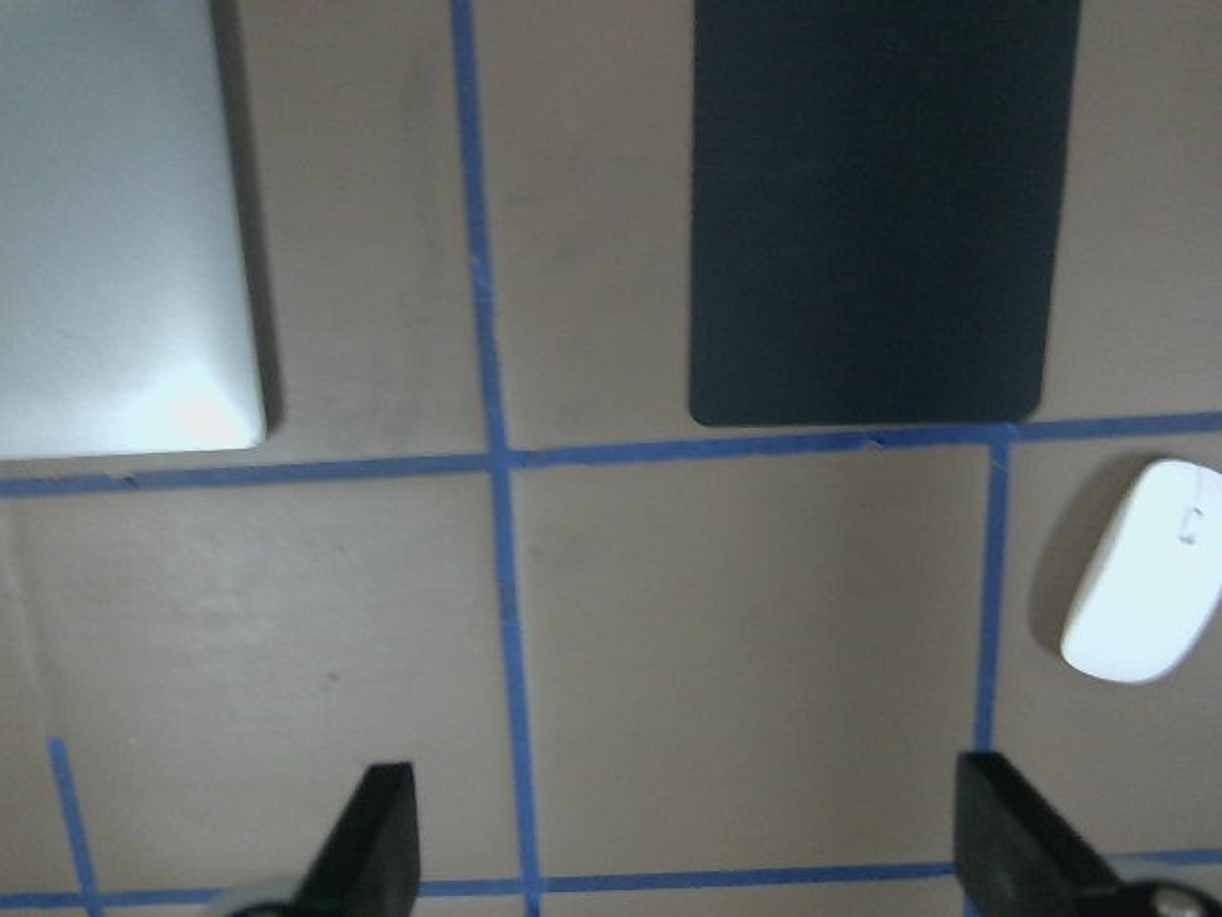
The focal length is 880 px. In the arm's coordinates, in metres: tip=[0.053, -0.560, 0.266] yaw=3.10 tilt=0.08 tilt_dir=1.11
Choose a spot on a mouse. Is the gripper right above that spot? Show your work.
Mouse: at (1142, 606)
Where the gripper would land: (660, 484)
Error right in the image ≈ 0.229 m
Error up in the image ≈ -0.061 m
Image right, in the arm's axes = (cos(yaw), sin(yaw)) = (cos(3.10), sin(3.10)) = (-0.999, 0.042)
Image up, in the arm's axes = (-sin(yaw), cos(yaw)) = (-0.042, -0.999)
Move = error right * image right + error up * image up = 0.229 * (-0.999, 0.042) + (-0.061) * (-0.042, -0.999) = (-0.226, 0.071) m
Target = tip + move = (0.053, -0.560) + (-0.226, 0.071) = (-0.173, -0.489) m
Length of the move = sqrt((-0.226)^2 + 0.071^2) = 0.237 m
Lined up (within 0.02 m)? 0.237 >= 0.02, so no
